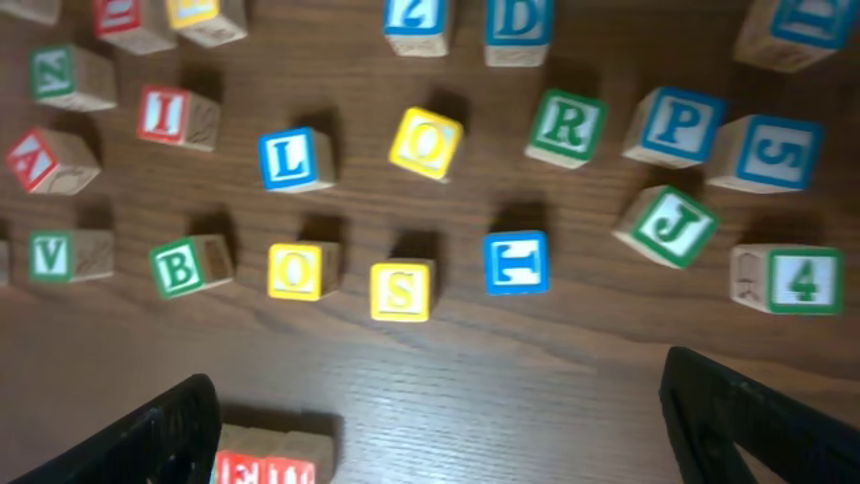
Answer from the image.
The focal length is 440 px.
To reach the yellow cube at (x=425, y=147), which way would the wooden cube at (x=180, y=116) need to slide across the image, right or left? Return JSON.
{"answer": "right"}
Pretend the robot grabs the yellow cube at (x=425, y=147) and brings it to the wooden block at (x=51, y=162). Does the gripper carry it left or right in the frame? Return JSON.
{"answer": "left"}
